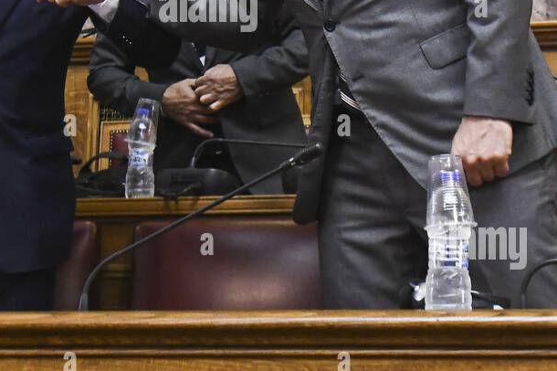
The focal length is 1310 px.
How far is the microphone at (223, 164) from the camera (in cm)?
267.0
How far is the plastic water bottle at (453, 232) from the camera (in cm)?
184.0
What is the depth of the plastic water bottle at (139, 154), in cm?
317.0
